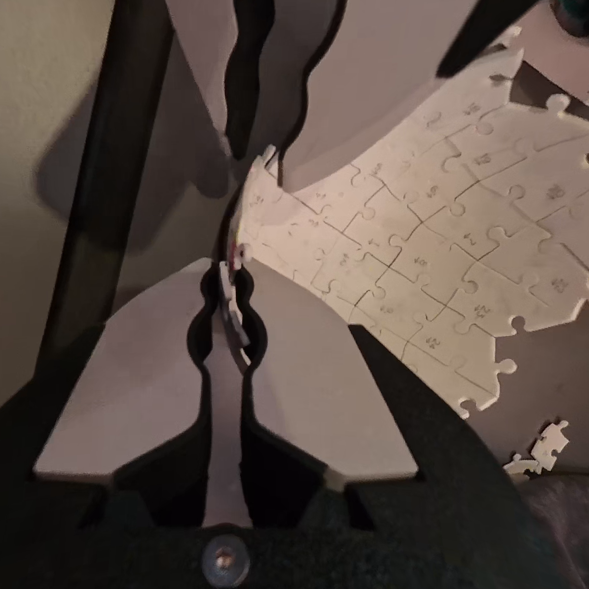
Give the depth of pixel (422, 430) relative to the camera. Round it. Looking through the camera, pixel (422, 430) is about 7 centimetres away.
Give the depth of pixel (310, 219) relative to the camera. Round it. Looking through the camera, pixel (310, 219) is about 17 centimetres away.
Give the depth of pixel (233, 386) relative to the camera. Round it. Looking through the camera, pixel (233, 386) is about 19 centimetres away.
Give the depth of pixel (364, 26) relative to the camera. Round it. Looking through the camera, pixel (364, 26) is about 8 centimetres away.
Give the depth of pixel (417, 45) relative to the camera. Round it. Looking through the camera, pixel (417, 45) is about 8 centimetres away.
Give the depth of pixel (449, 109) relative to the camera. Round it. Looking through the camera, pixel (449, 109) is about 15 centimetres away.
